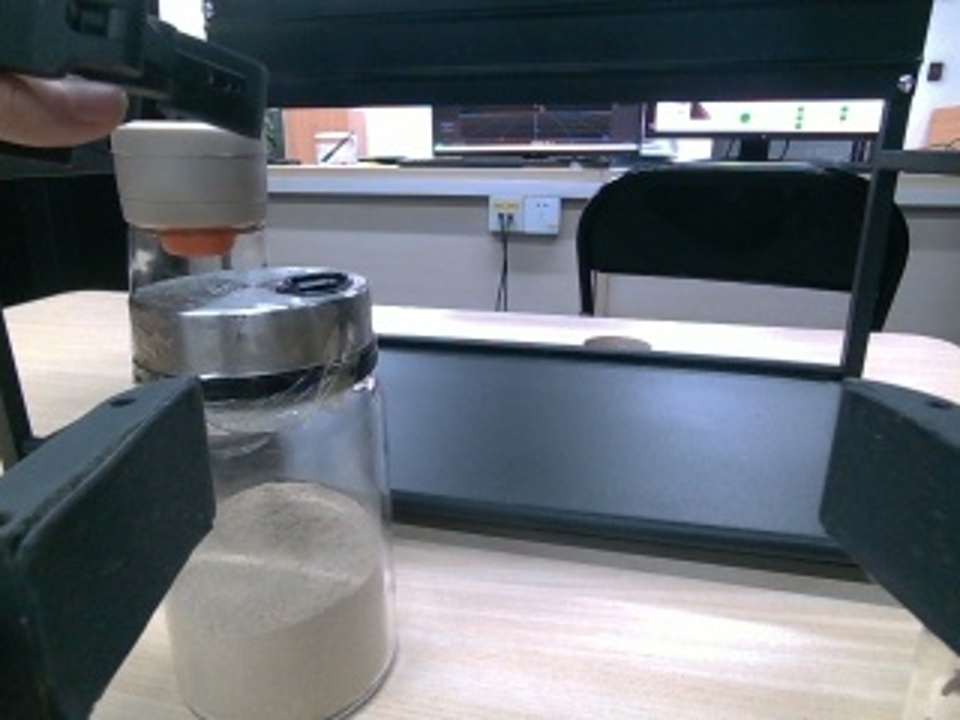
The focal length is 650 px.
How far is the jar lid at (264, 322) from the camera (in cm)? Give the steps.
Actual span ≈ 5.4 cm
Edge pixels: (134, 333), (371, 314)
Span in the image = √((371 − 134)² + (333 − 314)²) = 238 px
Depth = focal length × actual span / span in the image = 650 × 5.4 / 238 = 14.7 cm
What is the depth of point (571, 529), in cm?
25.7
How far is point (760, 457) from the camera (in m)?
0.308
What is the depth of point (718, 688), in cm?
19.3
